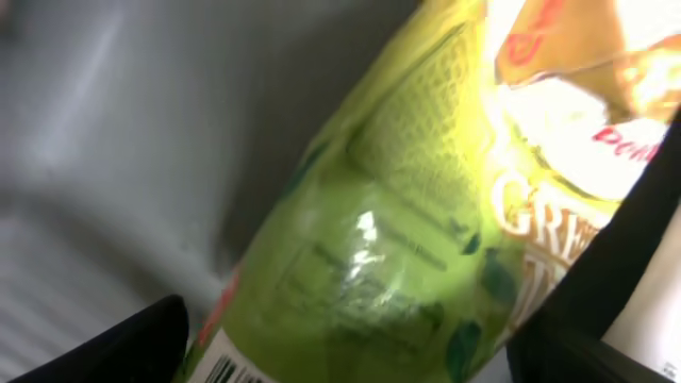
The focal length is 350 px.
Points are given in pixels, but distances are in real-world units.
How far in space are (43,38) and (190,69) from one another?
1.44 inches

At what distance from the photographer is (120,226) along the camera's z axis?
0.382ft

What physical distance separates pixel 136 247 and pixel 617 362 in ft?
0.44

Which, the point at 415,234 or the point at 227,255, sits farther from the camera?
the point at 227,255

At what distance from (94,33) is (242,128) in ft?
0.16

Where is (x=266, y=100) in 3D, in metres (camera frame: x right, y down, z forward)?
(-0.022, -0.027, 0.102)

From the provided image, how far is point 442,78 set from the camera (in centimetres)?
7.1

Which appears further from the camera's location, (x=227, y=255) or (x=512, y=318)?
(x=227, y=255)

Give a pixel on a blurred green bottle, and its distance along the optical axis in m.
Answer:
[394, 213], 0.069 m

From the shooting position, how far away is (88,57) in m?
0.10

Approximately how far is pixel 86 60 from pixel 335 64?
0.07 metres

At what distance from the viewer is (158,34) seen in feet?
0.32

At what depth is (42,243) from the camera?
12.0 centimetres

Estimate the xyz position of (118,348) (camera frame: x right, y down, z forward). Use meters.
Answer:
(-0.044, 0.031, 0.068)

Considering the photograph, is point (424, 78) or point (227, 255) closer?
point (424, 78)

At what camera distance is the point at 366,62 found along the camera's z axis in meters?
0.10

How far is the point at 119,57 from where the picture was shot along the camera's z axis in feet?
0.33

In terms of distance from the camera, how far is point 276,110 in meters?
0.10
